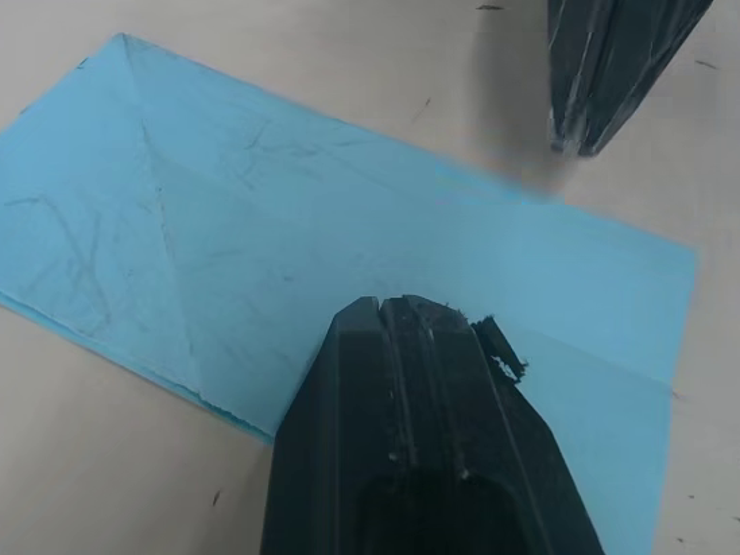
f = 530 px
Query: Find the difference in distance from the camera, point (136,155) versus point (642,58). Roughly is fine. Use a full sentence.
Result: Depth-wise, point (136,155) exceeds point (642,58) by 2cm.
Query: Distance of point (484,491) from the lens? Roughly is fine. Use a full sentence.
Result: The distance between the lens and point (484,491) is 6cm.
Query: Give me the depth of point (258,458). Roughly is fine. Use a full sentence.
Result: Measured from the camera, point (258,458) is 8cm away.
Query: Let me know the depth of point (508,249). Roughly is fine. Use a full sentence.
Result: From the lens, point (508,249) is about 10cm away.
